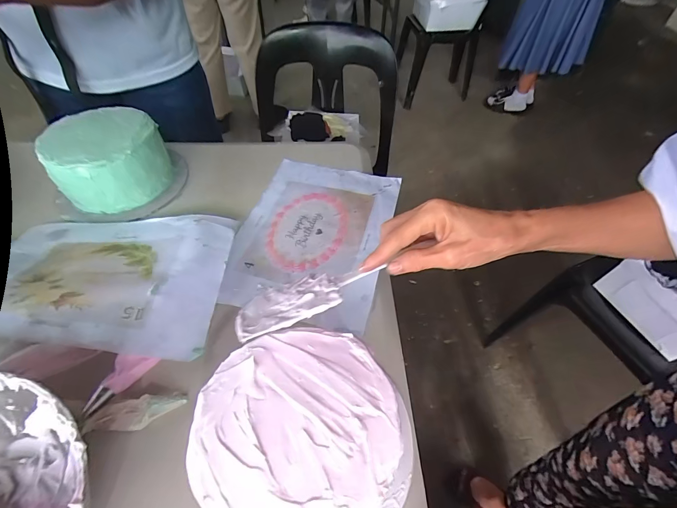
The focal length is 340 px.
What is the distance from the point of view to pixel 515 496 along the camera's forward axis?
768 millimetres

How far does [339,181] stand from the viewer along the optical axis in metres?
0.558

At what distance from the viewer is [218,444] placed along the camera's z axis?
0.778 ft

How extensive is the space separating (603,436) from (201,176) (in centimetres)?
78.0

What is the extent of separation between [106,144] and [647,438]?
801 mm

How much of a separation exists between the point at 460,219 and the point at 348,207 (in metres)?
0.258

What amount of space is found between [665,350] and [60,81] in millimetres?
1310

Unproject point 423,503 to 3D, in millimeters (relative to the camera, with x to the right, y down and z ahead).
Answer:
(72, 212, 290)

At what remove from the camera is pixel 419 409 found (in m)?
1.022

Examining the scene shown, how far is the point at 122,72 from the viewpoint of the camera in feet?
2.106

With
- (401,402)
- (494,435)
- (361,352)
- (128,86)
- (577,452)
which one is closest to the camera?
(361,352)

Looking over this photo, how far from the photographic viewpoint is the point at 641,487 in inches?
17.86

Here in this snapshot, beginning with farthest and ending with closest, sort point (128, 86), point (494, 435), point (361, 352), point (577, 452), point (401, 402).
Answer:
point (494, 435), point (128, 86), point (577, 452), point (401, 402), point (361, 352)

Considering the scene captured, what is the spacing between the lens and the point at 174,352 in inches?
13.89

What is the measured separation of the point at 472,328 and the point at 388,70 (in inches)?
34.80

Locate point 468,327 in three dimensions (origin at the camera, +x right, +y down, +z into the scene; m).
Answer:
(0.439, 0.248, 1.151)

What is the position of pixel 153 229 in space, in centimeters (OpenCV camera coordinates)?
(-25.0, -3.3, 45.9)

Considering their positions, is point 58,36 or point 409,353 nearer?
point 58,36

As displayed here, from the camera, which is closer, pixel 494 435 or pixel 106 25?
pixel 106 25

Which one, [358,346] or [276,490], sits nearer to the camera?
[276,490]

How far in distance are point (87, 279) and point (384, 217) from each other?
0.382m

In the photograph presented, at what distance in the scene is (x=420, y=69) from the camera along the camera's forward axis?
1.878 m

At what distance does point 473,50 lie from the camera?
183.1 cm
